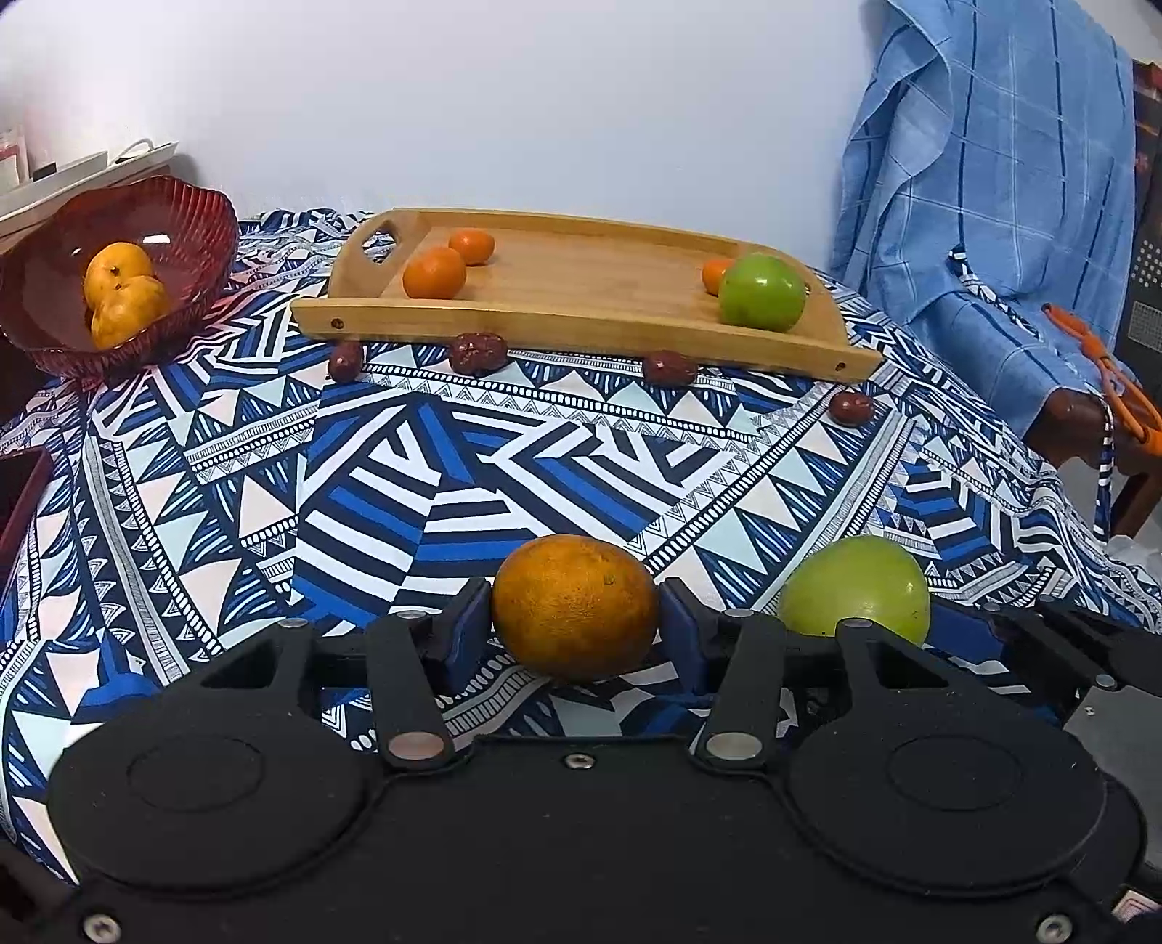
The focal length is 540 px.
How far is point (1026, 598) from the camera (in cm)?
19.2
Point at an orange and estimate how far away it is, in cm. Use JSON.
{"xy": [574, 607], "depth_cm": 13.1}
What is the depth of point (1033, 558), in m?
0.215
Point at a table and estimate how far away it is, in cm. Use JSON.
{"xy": [508, 451], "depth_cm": 24.5}
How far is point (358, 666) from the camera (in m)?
0.089
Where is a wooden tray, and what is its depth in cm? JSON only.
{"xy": [582, 331], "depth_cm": 30.6}
